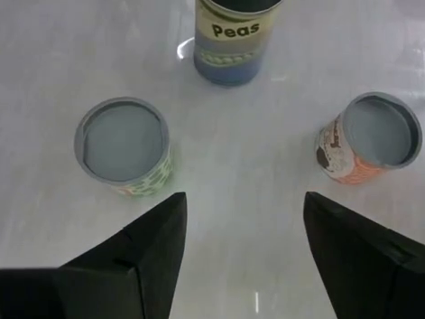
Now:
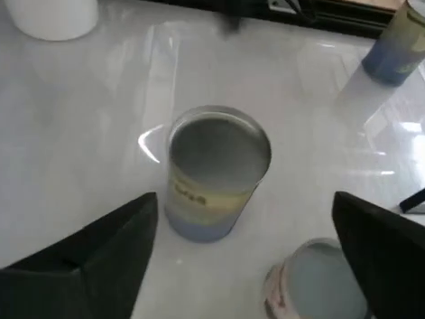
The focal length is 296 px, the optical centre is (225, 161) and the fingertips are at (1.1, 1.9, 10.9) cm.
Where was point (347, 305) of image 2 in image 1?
[393, 147]
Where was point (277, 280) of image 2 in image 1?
[332, 127]
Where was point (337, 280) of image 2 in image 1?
[387, 128]
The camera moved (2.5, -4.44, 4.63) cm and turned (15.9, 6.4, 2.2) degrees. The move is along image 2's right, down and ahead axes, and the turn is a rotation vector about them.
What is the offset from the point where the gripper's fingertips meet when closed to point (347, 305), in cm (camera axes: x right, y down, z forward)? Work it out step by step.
Match in image 1: (393, 147)
Lens distortion: small
Corrected for the turn = (393, 147) rotated by (-15.9, -6.4, -2.2) degrees = (356, 223)
Parallax in y = 223 - 305 = -82 px
Pixels from centre = 223 - 161 = 62 px
Depth = (focal length · move down - pixels from centre · move ahead) / parallax = (296 · (-4.44) - 62 · 4.63) / (-82) = (-1314.24 - 287.06) / (-82) = -1601.3 / (-82) = 19.5 cm
Right of the camera = (x - centre x) · depth / focal length = (347 - 225) · 19.5 / 296 = 8.0 cm
Down from the camera = (y - centre y) · depth / focal length = (305 - 161) · 19.5 / 296 = 9.5 cm
Offset = (right, down, depth) - fingertips = (8.0, 9.5, 19.5) - (1.1, 1.9, 10.9) = (6.9, 7.6, 8.6) cm
Between the fingers? no
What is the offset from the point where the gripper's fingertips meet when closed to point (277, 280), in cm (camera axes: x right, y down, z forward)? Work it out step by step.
Match in image 1: (332, 127)
Lens distortion: small
Corrected for the turn = (332, 127) rotated by (-15.9, -6.4, -2.2) degrees = (296, 206)
Parallax in y = 206 - 280 = -74 px
Pixels from centre = 206 - 161 = 45 px
Depth = (focal length · move down - pixels from centre · move ahead) / parallax = (296 · (-4.44) - 45 · 4.63) / (-74) = (-1314.24 - 208.35) / (-74) = -1522.59 / (-74) = 20.6 cm
Right of the camera = (x - centre x) · depth / focal length = (277 - 225) · 20.6 / 296 = 3.6 cm
Down from the camera = (y - centre y) · depth / focal length = (280 - 161) · 20.6 / 296 = 8.3 cm
Offset = (right, down, depth) - fingertips = (3.6, 8.3, 20.6) - (1.1, 1.9, 10.9) = (2.5, 6.4, 9.7) cm
Between the fingers? no
